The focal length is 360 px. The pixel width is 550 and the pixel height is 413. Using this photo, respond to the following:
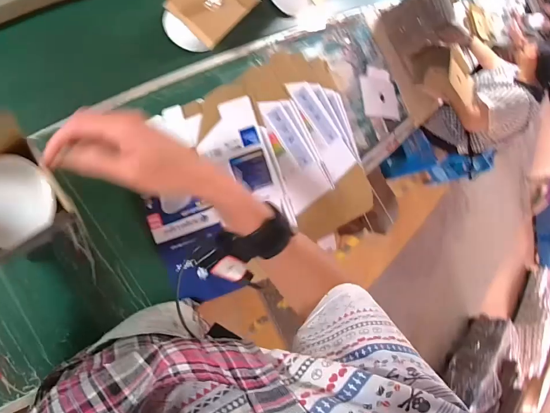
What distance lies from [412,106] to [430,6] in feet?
1.090

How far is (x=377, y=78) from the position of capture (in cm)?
98.9

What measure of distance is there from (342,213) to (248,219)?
0.443m

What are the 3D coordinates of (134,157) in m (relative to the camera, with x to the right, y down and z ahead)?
(-0.107, -0.037, 0.259)

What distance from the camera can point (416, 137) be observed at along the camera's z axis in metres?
1.568

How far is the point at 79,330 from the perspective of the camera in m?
0.530

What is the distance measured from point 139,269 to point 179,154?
39.3 cm

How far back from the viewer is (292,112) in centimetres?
66.8

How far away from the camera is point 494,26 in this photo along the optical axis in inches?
69.47

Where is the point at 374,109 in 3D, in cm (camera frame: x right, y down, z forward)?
(29.3, -26.6, 98.1)

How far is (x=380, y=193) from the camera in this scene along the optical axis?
1.549 meters

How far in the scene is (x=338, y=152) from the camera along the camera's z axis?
0.724 metres

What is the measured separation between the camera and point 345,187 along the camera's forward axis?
2.387 feet

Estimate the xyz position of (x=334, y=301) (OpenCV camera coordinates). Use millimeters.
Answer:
(61, 93, 346)

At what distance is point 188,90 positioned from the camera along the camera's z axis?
62.7cm
